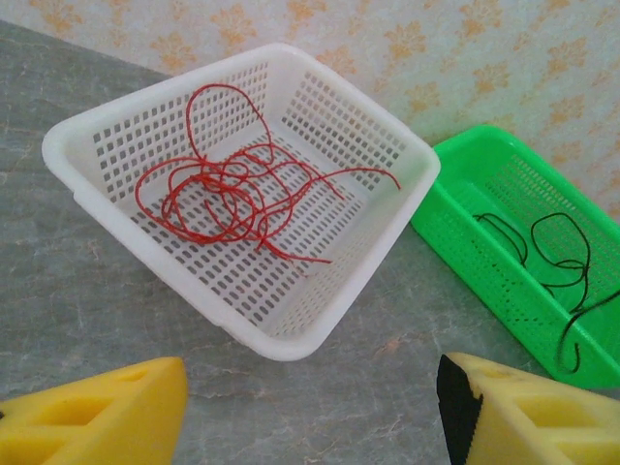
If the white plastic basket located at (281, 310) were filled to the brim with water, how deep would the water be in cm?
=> Approx. 10.0 centimetres.
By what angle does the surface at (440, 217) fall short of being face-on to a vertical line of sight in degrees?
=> Approx. 71°.
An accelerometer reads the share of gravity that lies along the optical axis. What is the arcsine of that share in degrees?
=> Approx. 49°.
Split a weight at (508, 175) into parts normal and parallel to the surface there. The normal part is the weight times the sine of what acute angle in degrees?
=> Approx. 11°.
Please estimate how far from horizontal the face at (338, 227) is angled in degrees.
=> Approx. 0°.
